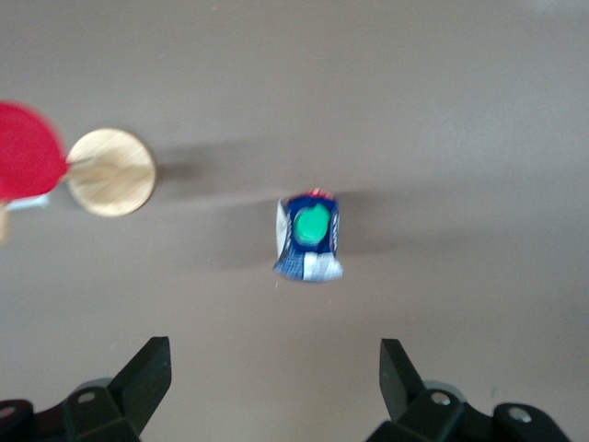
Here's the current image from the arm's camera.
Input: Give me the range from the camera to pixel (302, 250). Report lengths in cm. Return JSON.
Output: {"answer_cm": 33.4}
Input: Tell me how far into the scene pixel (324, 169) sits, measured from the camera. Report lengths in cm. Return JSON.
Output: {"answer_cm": 51.8}
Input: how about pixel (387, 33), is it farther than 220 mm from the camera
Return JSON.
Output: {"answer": true}
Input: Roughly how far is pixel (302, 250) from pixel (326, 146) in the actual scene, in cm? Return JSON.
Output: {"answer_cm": 22.9}
